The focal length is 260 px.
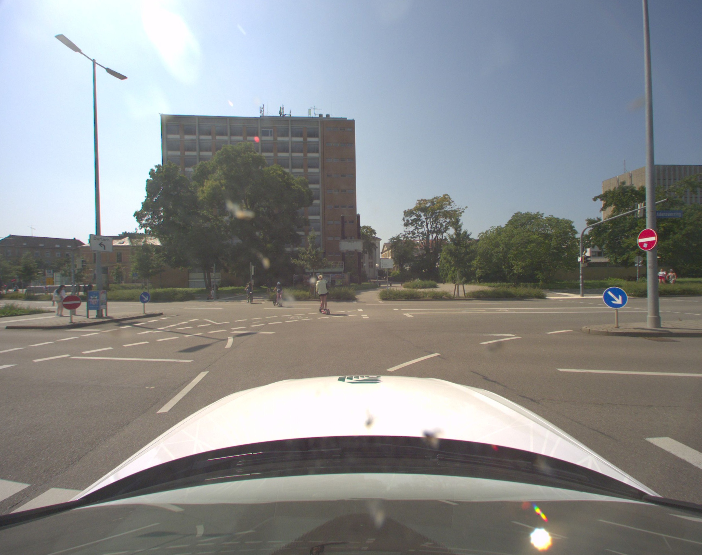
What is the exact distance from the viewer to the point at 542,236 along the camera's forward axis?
24530 mm

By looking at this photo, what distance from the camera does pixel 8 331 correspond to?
9.69 metres

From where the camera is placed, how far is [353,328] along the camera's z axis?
844 cm

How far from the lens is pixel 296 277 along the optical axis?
34.7 metres

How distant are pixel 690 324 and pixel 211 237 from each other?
3509cm

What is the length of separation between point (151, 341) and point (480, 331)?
9.33 meters

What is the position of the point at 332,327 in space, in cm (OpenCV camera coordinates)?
(-80, 172, 889)

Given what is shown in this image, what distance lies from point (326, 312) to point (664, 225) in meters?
35.2

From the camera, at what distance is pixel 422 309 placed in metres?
14.4

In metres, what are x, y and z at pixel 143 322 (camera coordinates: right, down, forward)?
(-9.14, 1.98, 11.30)

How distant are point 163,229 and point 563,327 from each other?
122 feet

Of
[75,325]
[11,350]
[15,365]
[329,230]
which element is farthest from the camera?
[329,230]

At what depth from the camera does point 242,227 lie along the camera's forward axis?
3167 cm

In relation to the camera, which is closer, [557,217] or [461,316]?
[461,316]

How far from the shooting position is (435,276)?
52074 mm

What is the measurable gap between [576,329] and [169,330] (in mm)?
12938

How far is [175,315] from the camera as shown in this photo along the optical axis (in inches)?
537

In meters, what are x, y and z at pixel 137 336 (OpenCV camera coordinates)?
(-6.71, 1.84, 8.07)

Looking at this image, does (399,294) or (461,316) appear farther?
(399,294)

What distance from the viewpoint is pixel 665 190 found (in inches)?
1179

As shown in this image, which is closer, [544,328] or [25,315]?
[544,328]

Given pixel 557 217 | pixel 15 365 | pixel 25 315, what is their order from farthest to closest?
pixel 557 217, pixel 25 315, pixel 15 365

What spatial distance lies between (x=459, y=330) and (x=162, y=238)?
1518 inches
